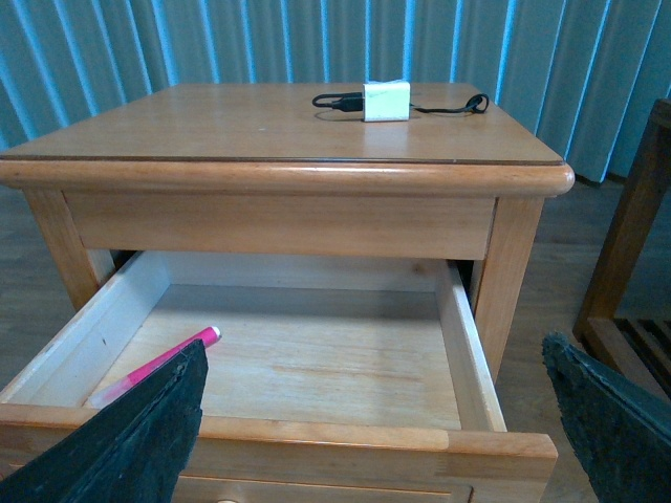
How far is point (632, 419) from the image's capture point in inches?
2.90

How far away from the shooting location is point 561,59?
4.940 ft

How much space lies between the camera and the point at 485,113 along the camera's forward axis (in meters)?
0.47

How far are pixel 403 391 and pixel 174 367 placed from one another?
32.8 cm

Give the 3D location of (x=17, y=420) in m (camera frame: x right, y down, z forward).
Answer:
(-0.191, 0.099, 0.248)

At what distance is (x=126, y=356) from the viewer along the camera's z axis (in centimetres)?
42.9

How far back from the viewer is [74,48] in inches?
55.20

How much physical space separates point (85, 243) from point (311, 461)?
0.31 meters

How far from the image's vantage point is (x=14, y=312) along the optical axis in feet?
3.31

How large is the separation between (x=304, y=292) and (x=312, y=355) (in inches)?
4.21

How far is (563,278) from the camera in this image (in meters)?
1.12

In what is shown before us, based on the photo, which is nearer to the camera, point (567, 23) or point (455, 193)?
point (455, 193)

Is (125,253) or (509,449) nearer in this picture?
(509,449)

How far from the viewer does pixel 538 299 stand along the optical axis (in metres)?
1.03

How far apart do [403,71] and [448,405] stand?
1.37 meters

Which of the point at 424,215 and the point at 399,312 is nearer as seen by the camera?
the point at 424,215

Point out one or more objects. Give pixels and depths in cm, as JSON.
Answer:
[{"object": "drawer", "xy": [315, 432], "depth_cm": 23.0}]

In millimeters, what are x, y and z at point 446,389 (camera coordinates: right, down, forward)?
(102, 122, 384)
